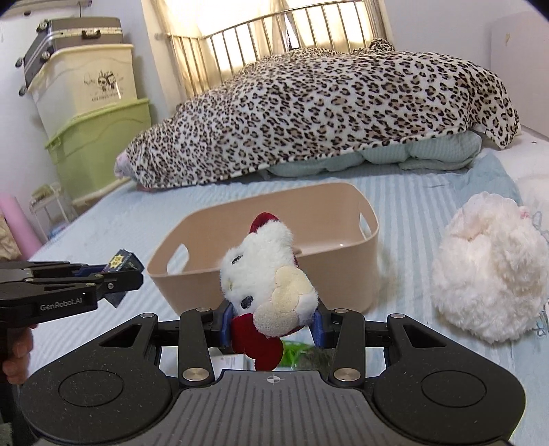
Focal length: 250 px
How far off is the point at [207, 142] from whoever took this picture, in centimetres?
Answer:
80.2cm
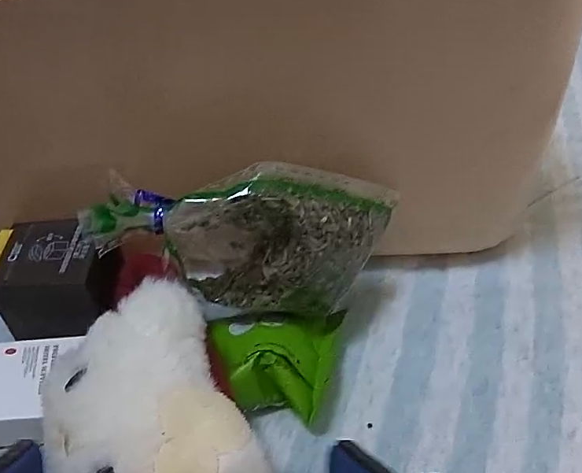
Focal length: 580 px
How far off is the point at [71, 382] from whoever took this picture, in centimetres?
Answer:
13.7cm
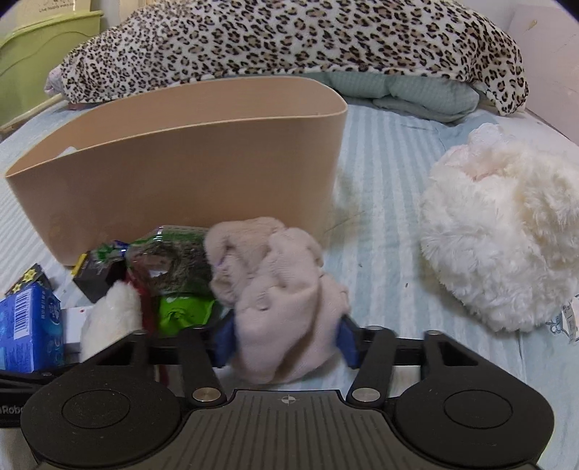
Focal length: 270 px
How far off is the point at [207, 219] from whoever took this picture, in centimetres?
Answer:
17.2cm
